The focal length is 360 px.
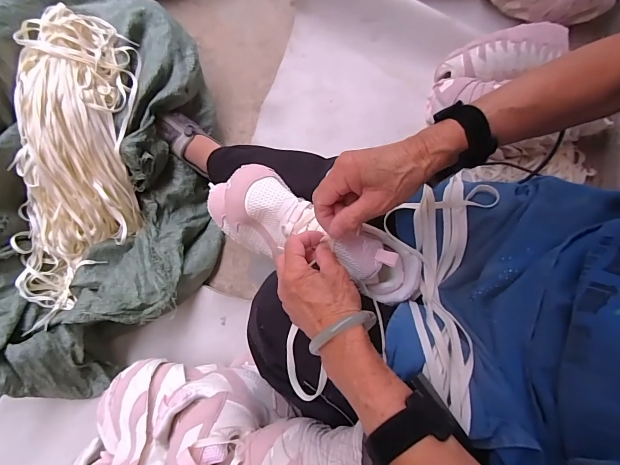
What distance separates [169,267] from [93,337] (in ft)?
0.67

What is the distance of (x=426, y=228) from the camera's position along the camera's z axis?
1.406 feet

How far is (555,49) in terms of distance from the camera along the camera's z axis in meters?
0.82

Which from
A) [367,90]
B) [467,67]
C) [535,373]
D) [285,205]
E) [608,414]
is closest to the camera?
[608,414]

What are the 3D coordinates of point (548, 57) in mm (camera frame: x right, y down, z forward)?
(534, -394, 824)

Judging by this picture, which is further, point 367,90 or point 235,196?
point 367,90

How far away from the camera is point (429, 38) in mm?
958

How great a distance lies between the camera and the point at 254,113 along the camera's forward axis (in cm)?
89.9

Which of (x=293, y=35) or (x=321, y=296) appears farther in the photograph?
(x=293, y=35)

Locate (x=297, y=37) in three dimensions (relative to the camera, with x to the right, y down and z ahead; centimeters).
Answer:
(-3.6, -52.7, 96.1)

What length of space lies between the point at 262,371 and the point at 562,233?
1.211 ft

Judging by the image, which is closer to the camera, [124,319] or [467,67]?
[124,319]

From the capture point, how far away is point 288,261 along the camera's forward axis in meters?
0.34

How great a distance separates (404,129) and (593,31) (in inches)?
27.12

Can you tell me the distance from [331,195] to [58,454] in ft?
2.41

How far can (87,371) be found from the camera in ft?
2.16

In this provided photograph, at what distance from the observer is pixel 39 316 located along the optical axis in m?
0.64

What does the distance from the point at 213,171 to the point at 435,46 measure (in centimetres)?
68.8

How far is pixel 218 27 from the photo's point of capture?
38.69 inches

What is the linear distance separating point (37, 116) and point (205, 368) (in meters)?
0.52

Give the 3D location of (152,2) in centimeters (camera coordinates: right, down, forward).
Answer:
(-32.8, -47.7, 72.7)

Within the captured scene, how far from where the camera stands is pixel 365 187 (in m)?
0.32

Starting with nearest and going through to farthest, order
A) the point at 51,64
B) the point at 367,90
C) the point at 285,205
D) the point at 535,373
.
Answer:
the point at 535,373
the point at 285,205
the point at 51,64
the point at 367,90
